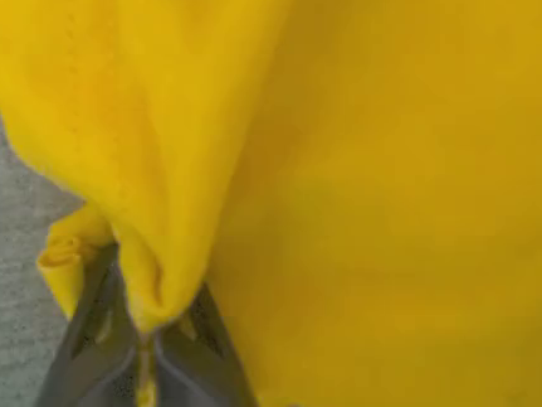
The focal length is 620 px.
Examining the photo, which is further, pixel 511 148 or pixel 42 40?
pixel 511 148

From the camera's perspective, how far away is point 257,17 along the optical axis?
78mm

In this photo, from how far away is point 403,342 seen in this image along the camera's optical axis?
98 millimetres

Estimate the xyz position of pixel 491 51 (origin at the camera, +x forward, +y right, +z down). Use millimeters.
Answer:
(94, 31, -22)

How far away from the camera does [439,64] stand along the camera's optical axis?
0.092m

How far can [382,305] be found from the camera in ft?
0.315

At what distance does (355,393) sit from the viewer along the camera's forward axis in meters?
0.097

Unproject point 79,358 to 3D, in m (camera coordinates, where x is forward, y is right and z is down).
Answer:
(0.073, -0.023, 0.019)

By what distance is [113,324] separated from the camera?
0.258 ft

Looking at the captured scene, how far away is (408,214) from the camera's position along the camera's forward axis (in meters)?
0.093

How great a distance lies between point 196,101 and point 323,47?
0.021 meters

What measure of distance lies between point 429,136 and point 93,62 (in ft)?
0.158

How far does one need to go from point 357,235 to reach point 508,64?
3.3cm

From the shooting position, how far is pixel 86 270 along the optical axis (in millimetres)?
82

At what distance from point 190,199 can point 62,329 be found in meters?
0.026

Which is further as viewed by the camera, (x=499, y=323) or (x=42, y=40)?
(x=499, y=323)

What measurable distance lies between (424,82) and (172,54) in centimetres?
3.7

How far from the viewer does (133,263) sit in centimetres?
8.0

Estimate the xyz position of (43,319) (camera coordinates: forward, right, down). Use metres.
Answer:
(0.083, -0.031, 0.016)
